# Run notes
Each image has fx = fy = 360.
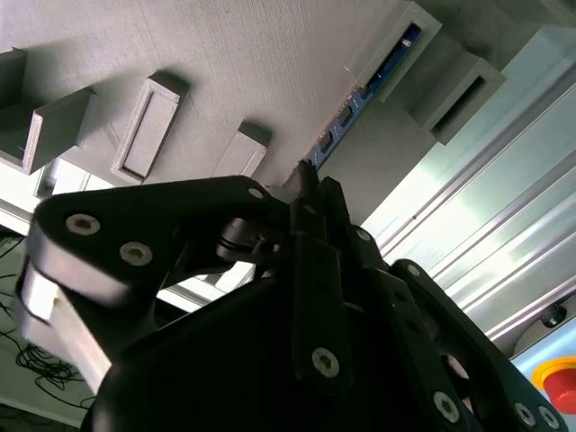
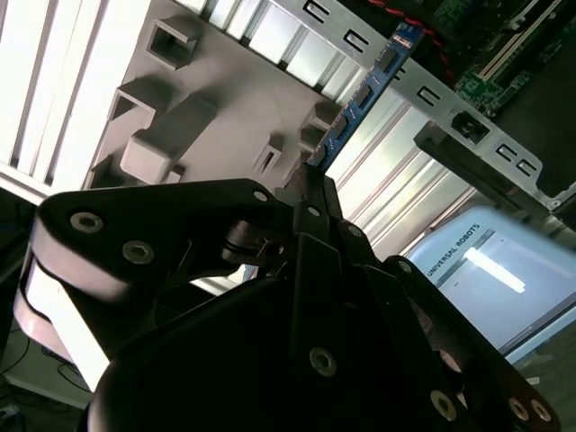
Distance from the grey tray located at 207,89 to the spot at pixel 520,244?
14.2 in

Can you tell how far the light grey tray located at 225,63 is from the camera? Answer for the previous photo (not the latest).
6.5 in

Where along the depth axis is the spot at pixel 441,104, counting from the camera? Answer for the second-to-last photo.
5.9 in

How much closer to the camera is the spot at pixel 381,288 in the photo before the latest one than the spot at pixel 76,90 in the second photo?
10.1 in

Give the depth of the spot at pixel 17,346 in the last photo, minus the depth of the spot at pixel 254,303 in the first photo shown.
64.0 in

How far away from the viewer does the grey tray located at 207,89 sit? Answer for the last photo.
13.3 in

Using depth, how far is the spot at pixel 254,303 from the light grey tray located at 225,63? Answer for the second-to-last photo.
5.0 in

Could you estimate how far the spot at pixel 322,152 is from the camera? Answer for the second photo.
6.3 in

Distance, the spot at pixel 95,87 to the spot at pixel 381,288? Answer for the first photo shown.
6.6 in

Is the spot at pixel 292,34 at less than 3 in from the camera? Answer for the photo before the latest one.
No

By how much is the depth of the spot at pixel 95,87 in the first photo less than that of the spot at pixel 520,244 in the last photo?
7.9 in

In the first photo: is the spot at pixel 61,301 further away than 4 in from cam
No

